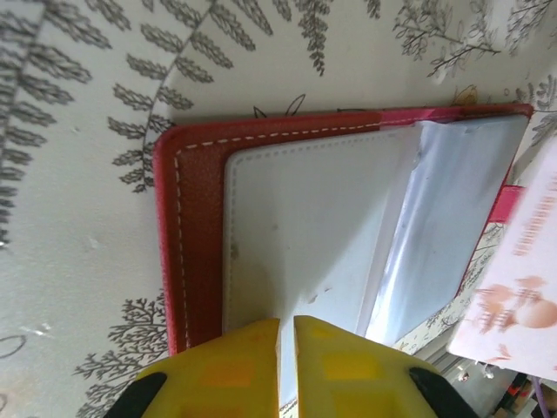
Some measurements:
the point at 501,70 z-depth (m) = 0.123
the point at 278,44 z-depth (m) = 0.067
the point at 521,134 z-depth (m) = 0.136
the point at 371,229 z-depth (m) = 0.105
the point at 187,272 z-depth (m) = 0.069
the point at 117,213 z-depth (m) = 0.062
